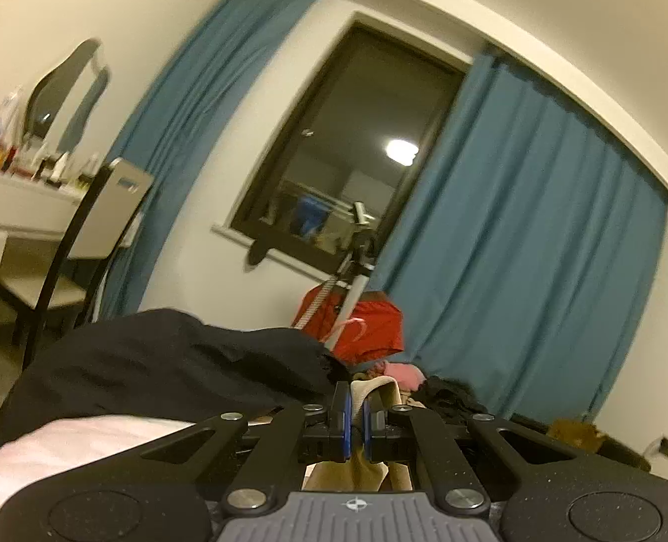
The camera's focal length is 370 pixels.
What depth does the camera see the chair @ (80, 254) at? Measure in m.
Around 1.00 meters
What's nearer the camera in this picture, the tripod @ (354, 273) or the surface at (134, 145)?
The tripod @ (354, 273)
How far is the chair @ (80, 254) to the surface at (610, 48)? Measure in m.
Around 2.51 meters
Quick one: depth of the black garment @ (165, 368)? Measure in m.
Around 0.42 meters
Distance of the surface at (498, 173) from camera < 1 meter? Write 1 for yes and 0 for no.
0
Which is nearest the camera out of the surface at (252, 339) and the surface at (463, 44)?
The surface at (252, 339)
Estimate depth: the surface at (610, 48). Measure in m.
Around 1.27 meters
I want to know how far the tripod @ (354, 273) is from the black garment @ (165, 368). Measure in m.
Around 0.80 meters
